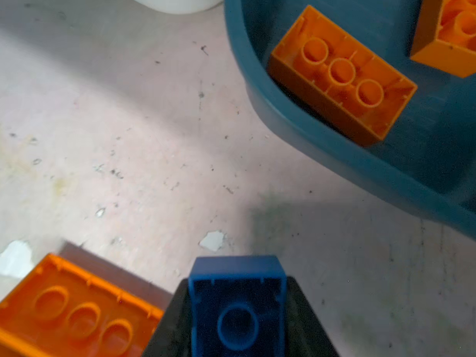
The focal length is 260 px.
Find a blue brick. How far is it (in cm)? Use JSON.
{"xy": [237, 286], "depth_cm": 7.6}
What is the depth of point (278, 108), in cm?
7.8
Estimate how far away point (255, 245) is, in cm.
13.6
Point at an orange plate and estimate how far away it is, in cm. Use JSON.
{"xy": [67, 317], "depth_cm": 11.4}
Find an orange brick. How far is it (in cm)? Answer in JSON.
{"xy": [458, 35], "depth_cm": 13.3}
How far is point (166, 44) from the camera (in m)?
0.152
